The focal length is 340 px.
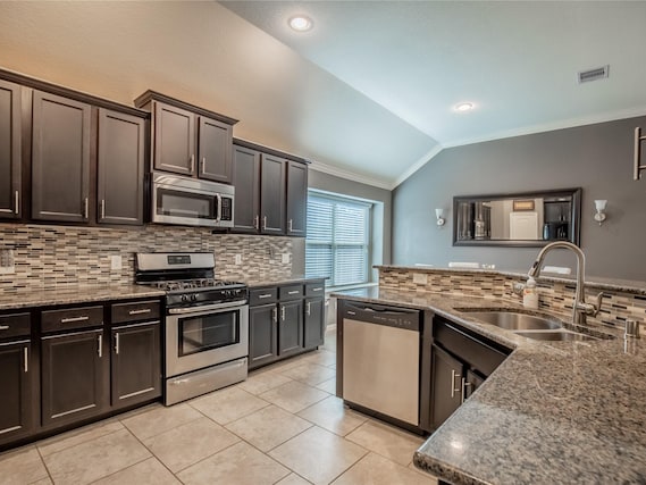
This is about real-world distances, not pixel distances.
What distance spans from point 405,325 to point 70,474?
2.18 meters

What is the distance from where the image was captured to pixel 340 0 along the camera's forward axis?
2360mm

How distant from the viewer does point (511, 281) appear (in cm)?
251

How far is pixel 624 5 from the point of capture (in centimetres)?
239

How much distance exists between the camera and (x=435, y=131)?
506cm

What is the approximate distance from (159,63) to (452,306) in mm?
2884

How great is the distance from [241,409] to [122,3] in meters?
3.02

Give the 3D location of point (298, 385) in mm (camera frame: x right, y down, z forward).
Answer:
(-235, 1343, 3217)

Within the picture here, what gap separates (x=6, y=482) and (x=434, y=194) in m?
5.70

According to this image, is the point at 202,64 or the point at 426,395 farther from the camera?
the point at 202,64

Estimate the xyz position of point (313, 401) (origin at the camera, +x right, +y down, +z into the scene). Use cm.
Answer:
(-8, 134, 289)

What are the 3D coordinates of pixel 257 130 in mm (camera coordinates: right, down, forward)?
(-751, -1280, 3901)

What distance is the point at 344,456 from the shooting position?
214cm

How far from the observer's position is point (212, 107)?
3.36 meters

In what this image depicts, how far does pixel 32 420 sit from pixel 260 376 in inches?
70.1

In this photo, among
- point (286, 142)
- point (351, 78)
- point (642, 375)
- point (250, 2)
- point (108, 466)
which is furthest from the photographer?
point (286, 142)

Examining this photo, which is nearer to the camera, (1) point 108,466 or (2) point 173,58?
(1) point 108,466

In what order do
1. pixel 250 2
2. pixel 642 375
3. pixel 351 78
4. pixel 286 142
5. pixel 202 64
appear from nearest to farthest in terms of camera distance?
1. pixel 642 375
2. pixel 250 2
3. pixel 202 64
4. pixel 351 78
5. pixel 286 142

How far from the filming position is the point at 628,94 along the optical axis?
375 centimetres

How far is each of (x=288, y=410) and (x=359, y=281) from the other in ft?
11.4

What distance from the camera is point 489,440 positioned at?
2.22 feet

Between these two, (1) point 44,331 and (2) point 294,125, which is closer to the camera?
(1) point 44,331

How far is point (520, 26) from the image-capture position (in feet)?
8.64
